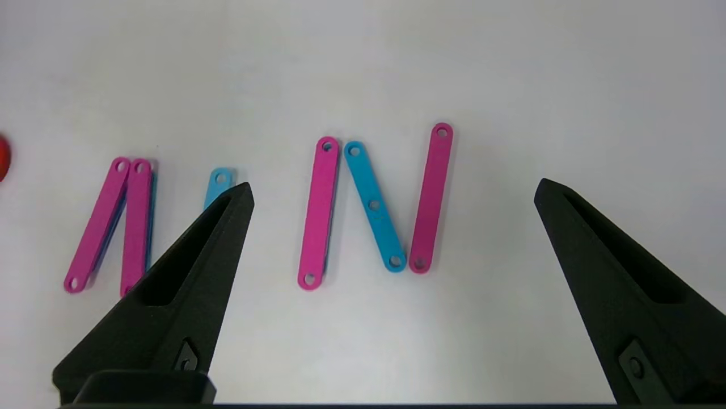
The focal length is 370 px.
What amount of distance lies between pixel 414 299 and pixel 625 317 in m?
0.218

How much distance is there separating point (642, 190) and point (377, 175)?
0.688 ft

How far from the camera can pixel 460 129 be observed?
0.316 metres

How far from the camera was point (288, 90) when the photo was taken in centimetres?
34.6

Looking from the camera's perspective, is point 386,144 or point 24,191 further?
point 24,191

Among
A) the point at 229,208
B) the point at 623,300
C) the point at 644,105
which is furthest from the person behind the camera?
the point at 644,105

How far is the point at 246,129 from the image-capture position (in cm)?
34.4

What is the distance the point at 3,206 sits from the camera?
0.366 m

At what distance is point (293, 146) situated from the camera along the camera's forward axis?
0.334m

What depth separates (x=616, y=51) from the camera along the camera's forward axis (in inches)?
12.24

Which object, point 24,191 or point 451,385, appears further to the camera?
point 24,191

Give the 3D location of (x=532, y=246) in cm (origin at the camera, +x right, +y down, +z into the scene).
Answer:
(13.1, 2.9, 28.9)

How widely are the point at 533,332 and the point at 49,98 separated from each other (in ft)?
1.686

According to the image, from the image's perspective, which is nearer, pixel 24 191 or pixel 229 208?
pixel 229 208

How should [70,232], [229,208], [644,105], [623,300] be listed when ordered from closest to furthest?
[623,300]
[229,208]
[644,105]
[70,232]

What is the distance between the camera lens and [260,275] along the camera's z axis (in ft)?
1.035

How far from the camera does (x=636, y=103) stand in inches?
11.82

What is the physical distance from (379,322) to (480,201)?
127mm

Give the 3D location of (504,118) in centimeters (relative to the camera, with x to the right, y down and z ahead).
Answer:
(11.8, -7.7, 31.3)

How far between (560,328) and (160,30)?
462 mm

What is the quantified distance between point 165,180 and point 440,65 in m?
0.276

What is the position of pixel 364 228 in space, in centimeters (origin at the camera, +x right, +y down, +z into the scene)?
(-0.1, 1.6, 31.0)

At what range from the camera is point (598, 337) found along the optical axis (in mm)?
92
